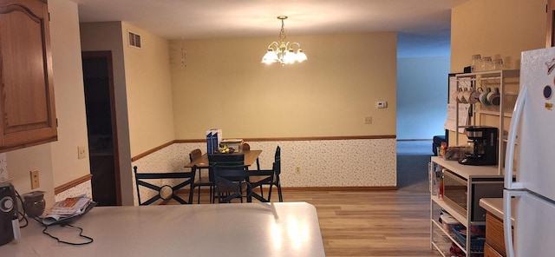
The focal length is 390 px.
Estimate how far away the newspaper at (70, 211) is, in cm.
208.8
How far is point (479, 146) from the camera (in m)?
2.877
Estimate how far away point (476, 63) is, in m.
3.355
